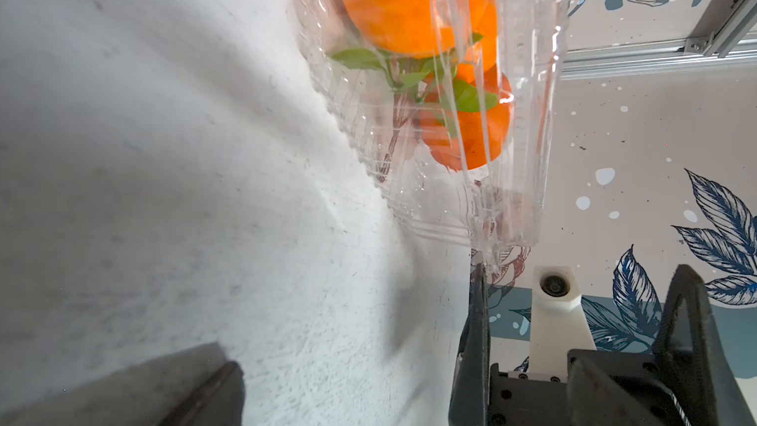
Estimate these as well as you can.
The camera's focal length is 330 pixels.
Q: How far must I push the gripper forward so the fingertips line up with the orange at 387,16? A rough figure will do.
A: 67 mm.
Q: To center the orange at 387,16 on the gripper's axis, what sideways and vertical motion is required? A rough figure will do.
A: Left 6 mm, up 84 mm.
